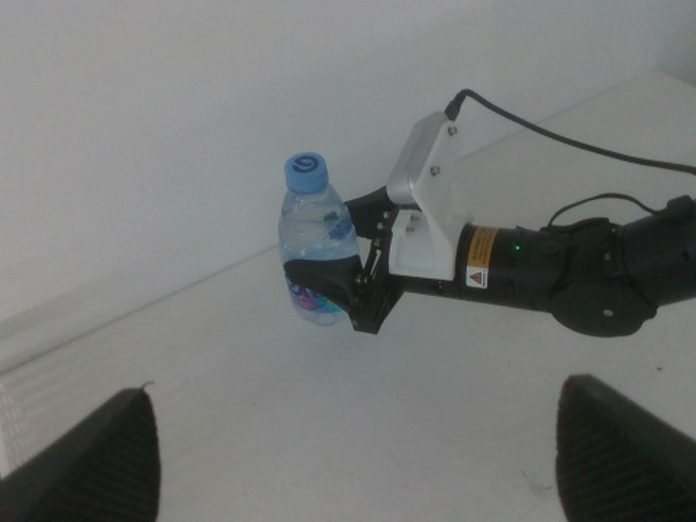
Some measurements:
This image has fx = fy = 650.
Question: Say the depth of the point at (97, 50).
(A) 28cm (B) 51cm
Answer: B

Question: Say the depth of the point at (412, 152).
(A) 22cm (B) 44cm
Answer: B

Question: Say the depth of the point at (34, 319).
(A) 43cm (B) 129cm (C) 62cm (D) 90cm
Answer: C

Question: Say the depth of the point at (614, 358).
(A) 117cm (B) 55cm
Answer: B

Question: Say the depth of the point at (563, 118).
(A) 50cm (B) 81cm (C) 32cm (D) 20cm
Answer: B

